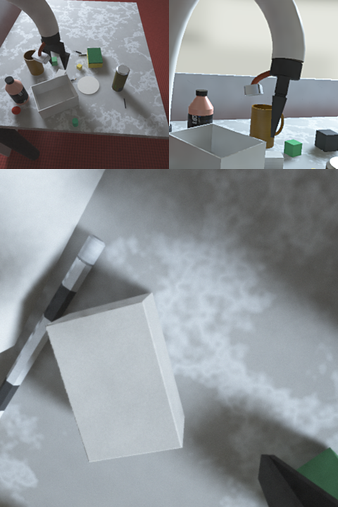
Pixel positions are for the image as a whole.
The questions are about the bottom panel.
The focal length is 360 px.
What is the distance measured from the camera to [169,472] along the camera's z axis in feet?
0.56

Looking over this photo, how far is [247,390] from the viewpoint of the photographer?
159 millimetres

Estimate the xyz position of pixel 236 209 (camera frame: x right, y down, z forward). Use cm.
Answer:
(2.6, -4.9, 14.3)

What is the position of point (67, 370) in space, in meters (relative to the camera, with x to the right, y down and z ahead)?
(-0.038, 0.012, 0.133)

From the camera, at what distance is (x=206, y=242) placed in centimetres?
14.6

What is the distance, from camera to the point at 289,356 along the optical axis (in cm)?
15.4

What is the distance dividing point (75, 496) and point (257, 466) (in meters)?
0.09

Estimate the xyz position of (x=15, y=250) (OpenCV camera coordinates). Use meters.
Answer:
(-0.048, -0.027, 0.109)

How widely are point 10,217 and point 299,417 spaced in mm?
135

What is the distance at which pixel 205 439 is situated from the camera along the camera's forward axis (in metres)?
0.17

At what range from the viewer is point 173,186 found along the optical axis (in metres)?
0.14

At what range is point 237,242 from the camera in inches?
5.72

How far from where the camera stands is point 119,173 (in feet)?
0.47

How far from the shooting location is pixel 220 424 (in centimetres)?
16.3
